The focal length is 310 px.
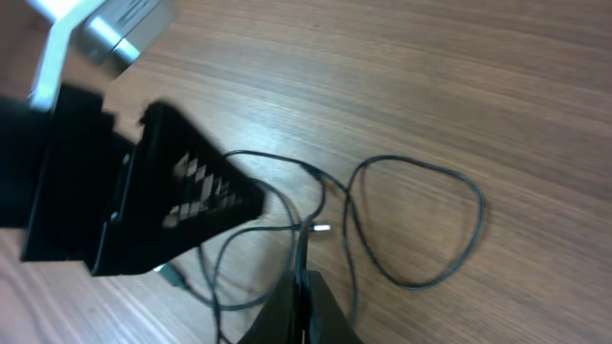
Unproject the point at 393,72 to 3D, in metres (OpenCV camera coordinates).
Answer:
(0.096, -0.105, 0.329)

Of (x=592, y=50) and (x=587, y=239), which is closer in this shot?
(x=587, y=239)

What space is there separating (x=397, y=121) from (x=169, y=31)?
14.73 inches

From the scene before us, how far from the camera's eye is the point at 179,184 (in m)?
0.136

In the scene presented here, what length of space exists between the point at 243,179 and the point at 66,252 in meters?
0.081

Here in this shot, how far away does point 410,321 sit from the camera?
0.253 metres

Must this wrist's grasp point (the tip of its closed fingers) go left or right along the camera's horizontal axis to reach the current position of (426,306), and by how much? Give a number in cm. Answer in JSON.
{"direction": "right", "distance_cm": 10.1}

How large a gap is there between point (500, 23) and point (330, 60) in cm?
17.6

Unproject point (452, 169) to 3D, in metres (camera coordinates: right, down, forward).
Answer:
(0.136, -0.001, 0.280)

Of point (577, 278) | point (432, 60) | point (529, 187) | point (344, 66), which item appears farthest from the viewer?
point (344, 66)

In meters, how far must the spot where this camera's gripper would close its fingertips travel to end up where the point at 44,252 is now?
0.094

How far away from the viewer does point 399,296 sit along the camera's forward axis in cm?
26.1

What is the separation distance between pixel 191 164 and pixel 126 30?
7.6cm

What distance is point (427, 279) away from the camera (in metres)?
0.258

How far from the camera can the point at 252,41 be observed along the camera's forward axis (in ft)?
1.333

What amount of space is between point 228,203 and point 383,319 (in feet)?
0.596

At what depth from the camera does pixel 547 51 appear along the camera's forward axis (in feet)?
0.943

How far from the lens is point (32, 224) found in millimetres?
109

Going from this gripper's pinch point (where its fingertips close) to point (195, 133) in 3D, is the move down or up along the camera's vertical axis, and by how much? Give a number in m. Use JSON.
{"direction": "up", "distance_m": 0.052}

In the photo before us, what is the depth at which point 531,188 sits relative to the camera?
0.841 ft

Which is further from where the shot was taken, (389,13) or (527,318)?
(389,13)

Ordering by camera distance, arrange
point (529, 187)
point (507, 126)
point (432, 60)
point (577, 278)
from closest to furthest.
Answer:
point (577, 278)
point (529, 187)
point (507, 126)
point (432, 60)

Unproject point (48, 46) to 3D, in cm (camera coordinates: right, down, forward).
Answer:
(-11.3, -5.6, 13.7)

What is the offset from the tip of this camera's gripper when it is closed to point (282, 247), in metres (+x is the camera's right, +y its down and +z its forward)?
(-0.020, 0.040, 0.210)

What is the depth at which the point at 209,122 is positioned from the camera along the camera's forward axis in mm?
384

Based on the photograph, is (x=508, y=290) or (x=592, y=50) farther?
(x=592, y=50)

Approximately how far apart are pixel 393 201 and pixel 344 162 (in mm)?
61
